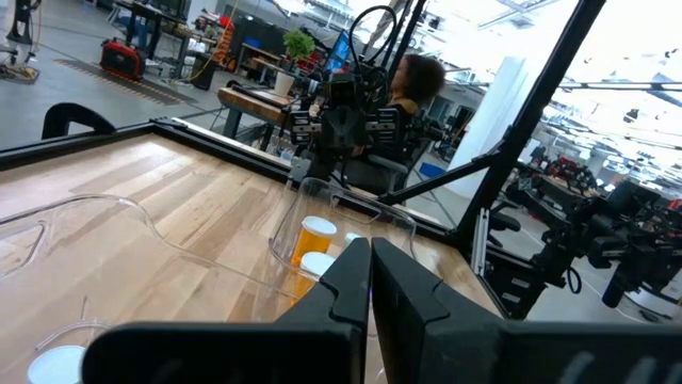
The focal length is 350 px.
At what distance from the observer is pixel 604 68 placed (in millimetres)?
4152

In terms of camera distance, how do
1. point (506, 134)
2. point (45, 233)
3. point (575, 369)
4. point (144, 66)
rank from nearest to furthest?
point (575, 369), point (45, 233), point (506, 134), point (144, 66)

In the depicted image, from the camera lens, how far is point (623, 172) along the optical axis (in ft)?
13.589

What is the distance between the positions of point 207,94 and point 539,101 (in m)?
5.472

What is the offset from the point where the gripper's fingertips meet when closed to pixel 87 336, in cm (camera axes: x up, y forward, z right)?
(-9.0, 15.4, -20.7)

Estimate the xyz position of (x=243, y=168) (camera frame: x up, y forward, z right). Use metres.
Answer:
(0.058, 0.745, -0.215)

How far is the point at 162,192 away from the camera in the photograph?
1.674 ft

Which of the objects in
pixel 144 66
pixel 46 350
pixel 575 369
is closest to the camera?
pixel 575 369

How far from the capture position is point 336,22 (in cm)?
439.6

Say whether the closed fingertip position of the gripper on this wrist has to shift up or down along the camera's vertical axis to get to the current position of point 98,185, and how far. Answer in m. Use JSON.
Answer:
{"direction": "up", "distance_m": 0.032}

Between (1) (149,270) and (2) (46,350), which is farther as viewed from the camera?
(1) (149,270)

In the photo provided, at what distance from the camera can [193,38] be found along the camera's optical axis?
4.781 m

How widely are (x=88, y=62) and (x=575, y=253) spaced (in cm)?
540.9

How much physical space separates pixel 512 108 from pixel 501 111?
128 mm

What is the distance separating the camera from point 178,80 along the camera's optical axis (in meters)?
5.257

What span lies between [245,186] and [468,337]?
645 mm

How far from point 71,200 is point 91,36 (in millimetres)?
6128

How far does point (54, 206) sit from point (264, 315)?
0.867 feet

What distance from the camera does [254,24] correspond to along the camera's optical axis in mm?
4636

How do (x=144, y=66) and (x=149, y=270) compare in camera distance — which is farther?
(x=144, y=66)

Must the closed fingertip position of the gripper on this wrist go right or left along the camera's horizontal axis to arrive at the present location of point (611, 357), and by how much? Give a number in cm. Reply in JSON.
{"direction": "right", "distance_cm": 1.7}

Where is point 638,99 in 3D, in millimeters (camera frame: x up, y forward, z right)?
(1120, 4028, 3490)

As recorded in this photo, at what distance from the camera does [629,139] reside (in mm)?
4153

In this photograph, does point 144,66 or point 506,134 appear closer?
point 506,134

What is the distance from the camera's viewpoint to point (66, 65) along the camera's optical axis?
394.4 centimetres

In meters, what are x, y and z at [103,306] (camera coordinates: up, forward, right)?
(-0.096, 0.293, -0.205)

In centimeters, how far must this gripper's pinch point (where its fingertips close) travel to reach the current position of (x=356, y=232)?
55.3
